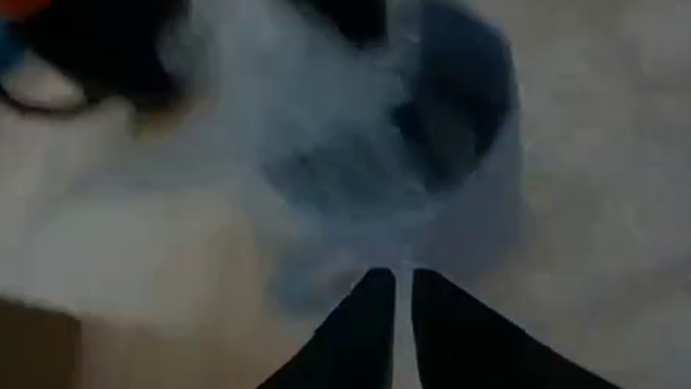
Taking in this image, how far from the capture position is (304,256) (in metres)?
0.27

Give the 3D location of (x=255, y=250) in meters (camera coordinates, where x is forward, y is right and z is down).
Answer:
(0.280, -0.049, 0.031)

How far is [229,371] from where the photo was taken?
0.26 meters

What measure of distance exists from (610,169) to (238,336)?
19.7cm

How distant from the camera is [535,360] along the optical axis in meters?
0.07

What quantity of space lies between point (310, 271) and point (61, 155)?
9.46 inches

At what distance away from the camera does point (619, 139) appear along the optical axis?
0.23 meters

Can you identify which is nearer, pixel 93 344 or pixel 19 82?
pixel 93 344

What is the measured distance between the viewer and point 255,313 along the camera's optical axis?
264 mm

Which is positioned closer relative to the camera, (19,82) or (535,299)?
(535,299)

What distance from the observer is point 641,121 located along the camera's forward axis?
0.736 feet

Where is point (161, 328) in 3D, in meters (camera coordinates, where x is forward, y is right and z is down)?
(0.284, -0.103, 0.076)

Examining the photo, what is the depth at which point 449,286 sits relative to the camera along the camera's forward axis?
0.310 feet

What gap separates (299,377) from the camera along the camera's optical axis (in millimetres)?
61

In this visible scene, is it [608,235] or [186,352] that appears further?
[186,352]

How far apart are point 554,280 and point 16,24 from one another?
310 millimetres

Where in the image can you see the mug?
[460, 94]

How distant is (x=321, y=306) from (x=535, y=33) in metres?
0.18
